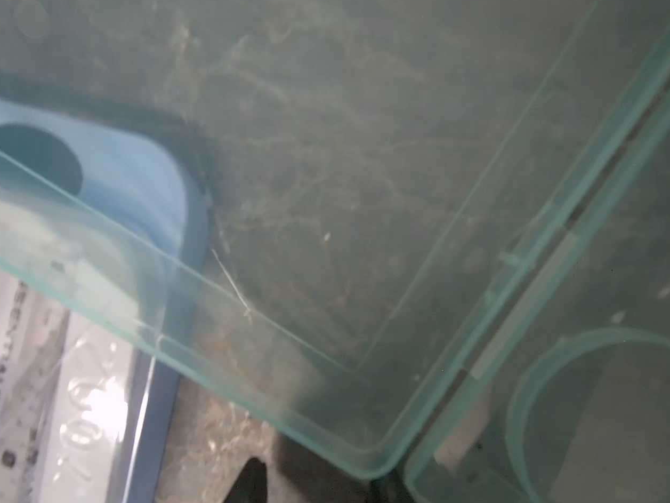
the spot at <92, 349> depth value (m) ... 0.085
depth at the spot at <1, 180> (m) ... 0.092
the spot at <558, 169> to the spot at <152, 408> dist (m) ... 0.114
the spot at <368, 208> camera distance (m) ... 0.094
